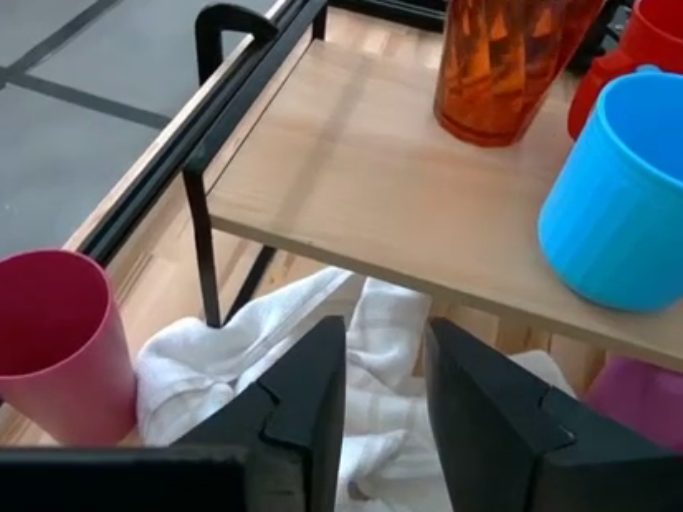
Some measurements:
depth to the tumbler at x=515, y=40: 286 millimetres
the surface at x=301, y=146 z-depth: 331 millimetres
the surface at x=508, y=152 depth (from camera): 347 millimetres
depth to the surface at x=541, y=372: 386 millimetres
